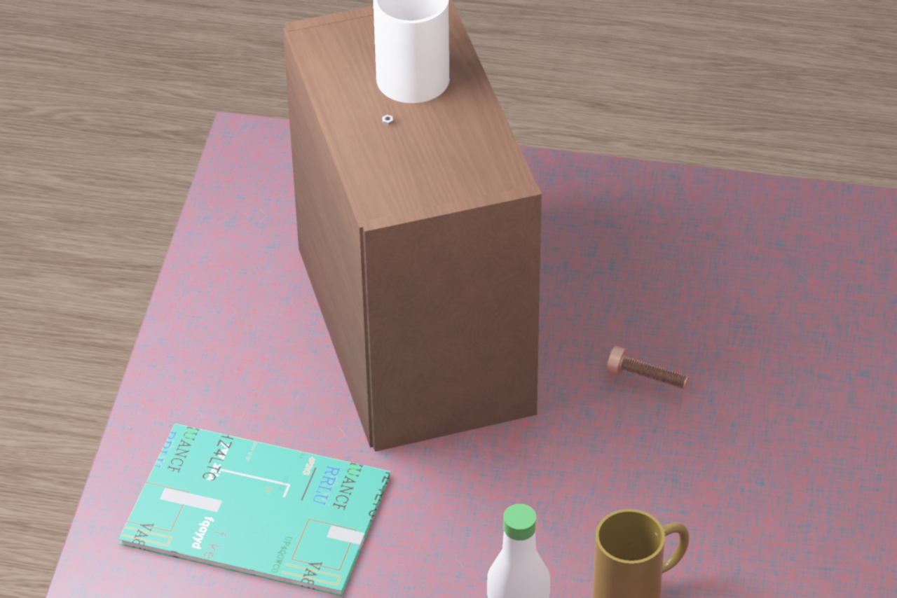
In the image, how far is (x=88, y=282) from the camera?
4.045 m

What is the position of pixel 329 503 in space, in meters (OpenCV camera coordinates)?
(-0.124, 0.213, 2.778)

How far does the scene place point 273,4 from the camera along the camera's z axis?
4495 millimetres

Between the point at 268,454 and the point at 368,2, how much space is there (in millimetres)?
1799

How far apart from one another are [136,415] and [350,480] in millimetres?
255

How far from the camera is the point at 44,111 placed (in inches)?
169.84

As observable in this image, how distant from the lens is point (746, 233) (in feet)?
10.044

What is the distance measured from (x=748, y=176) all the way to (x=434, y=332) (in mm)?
567

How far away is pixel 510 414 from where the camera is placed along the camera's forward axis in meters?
2.859

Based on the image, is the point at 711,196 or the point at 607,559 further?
the point at 711,196

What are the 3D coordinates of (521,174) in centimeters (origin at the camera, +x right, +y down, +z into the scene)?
(7.3, -12.4, 265.5)

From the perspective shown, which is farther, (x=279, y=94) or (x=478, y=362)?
(x=279, y=94)

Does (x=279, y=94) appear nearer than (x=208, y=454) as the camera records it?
No

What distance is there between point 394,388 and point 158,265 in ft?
4.452

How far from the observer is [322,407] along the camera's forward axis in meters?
2.882

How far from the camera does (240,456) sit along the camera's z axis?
2823mm

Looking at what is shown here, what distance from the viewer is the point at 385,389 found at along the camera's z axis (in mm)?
2773
